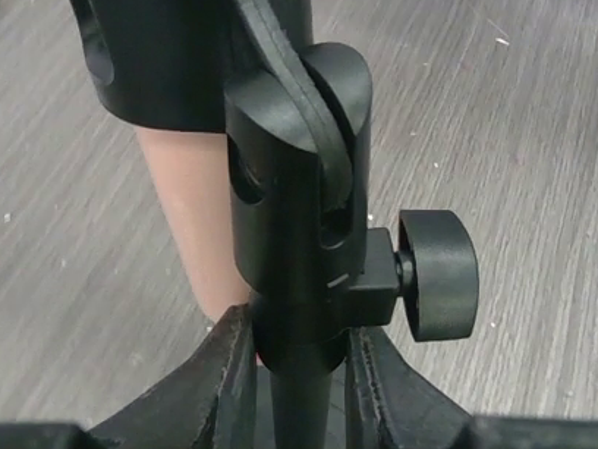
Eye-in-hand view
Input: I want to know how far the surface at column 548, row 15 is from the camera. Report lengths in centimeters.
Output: Estimated at 40.3 cm.
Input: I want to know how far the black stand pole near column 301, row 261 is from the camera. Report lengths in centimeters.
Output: Estimated at 11.1 cm.
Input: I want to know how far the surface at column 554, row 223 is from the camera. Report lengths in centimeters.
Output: Estimated at 31.0 cm.
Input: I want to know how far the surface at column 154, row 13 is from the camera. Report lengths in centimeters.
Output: Estimated at 9.8 cm.
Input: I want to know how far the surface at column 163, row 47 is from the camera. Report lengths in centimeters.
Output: Estimated at 10.2 cm.
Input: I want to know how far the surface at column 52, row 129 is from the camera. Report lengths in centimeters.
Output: Estimated at 34.2 cm.
